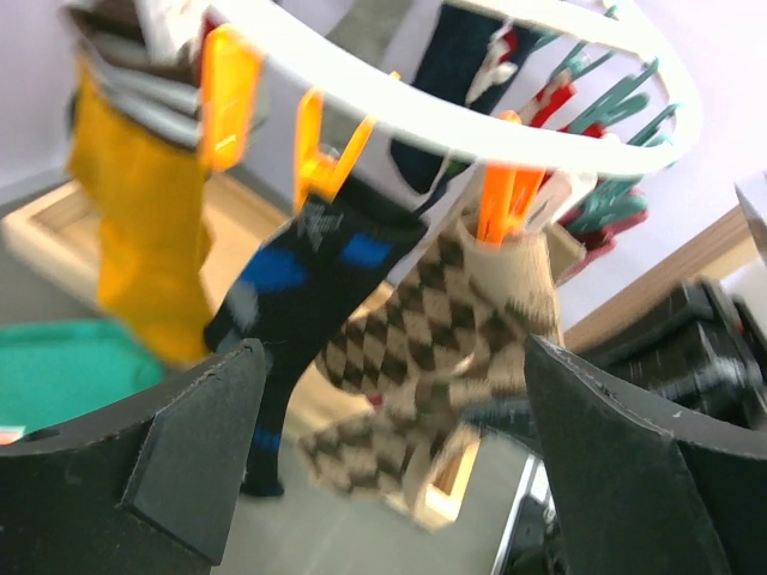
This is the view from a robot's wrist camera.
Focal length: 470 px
Input: Would a 10 centimeters advance of the TCP along its approach vector fall short of the black sock seen at (x=307, y=278)?
Output: no
Input: Would the gripper have to move left or right to meet the black sock seen at (x=307, y=278)? Tell me briefly.
Output: The black sock seen at (x=307, y=278)? left.
